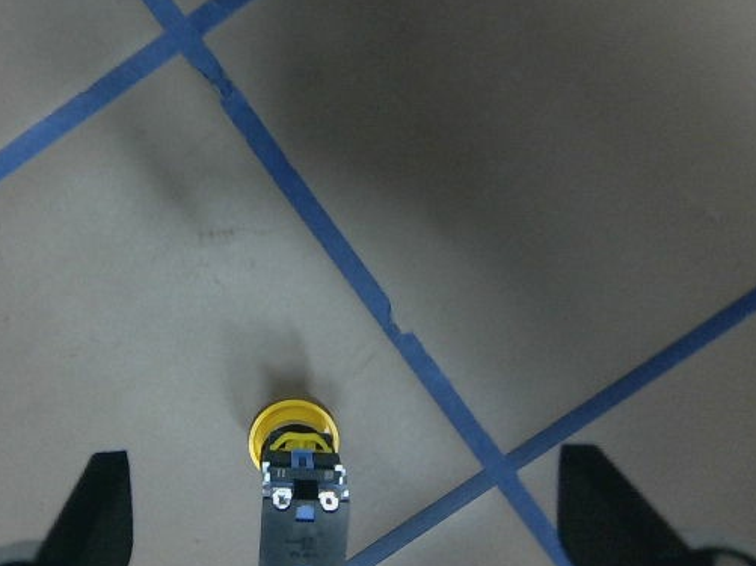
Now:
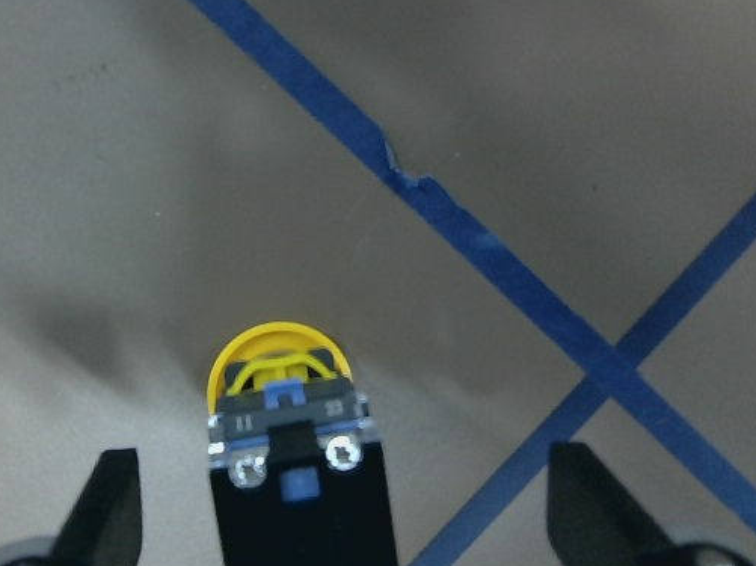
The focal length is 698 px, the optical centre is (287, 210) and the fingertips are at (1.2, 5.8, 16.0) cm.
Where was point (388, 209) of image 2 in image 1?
[383, 346]
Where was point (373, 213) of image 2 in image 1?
[373, 349]
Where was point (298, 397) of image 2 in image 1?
[309, 462]
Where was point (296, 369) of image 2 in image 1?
[310, 443]
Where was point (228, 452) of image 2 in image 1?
[271, 487]
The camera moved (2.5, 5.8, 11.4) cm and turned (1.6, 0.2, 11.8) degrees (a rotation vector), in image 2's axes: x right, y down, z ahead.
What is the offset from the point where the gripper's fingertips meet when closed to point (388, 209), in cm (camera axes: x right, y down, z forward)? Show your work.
Match in image 1: (383, 346)
Lens distortion: small
Corrected for the turn = (383, 346) rotated by (-1.6, -0.2, -11.8) degrees = (409, 344)
Shift in y = 344 - 209 = 135 px
Pixels from centre = 344 - 210 = 134 px
Depth = (focal length × move down - pixels from centre × move ahead) / shift = (698 × 5.8 - 134 × 11.4) / 135 = (4048.4 - 1527.6) / 135 = 2520.8 / 135 = 18.7 cm
Right of the camera = (x - centre x) × depth / focal length = (388 - 287) × 18.7 / 698 = 2.7 cm
Down from the camera = (y - centre y) × depth / focal length = (209 - 210) × 18.7 / 698 = 0.0 cm
Offset = (right, down, depth) - fingertips = (2.7, 0.0, 18.7) - (1.2, 5.8, 16.0) = (1.5, -5.8, 2.7) cm
Would the fingertips close on that exact spot? no
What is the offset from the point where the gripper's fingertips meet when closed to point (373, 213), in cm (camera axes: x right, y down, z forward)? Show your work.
Match in image 1: (373, 349)
Lens distortion: small
Corrected for the turn = (373, 349) rotated by (-1.6, -0.2, -11.8) degrees = (400, 349)
Shift in y = 349 - 213 = 136 px
Pixels from centre = 349 - 210 = 139 px
Depth = (focal length × move down - pixels from centre × move ahead) / shift = (698 × 5.8 - 139 × 11.4) / 136 = (4048.4 - 1584.6) / 136 = 2463.8 / 136 = 18.1 cm
Right of the camera = (x - centre x) × depth / focal length = (373 - 287) × 18.1 / 698 = 2.2 cm
Down from the camera = (y - centre y) × depth / focal length = (213 - 210) × 18.1 / 698 = 0.1 cm
Offset = (right, down, depth) - fingertips = (2.2, 0.1, 18.1) - (1.2, 5.8, 16.0) = (1.0, -5.7, 2.1) cm
Would the fingertips close on that exact spot? no
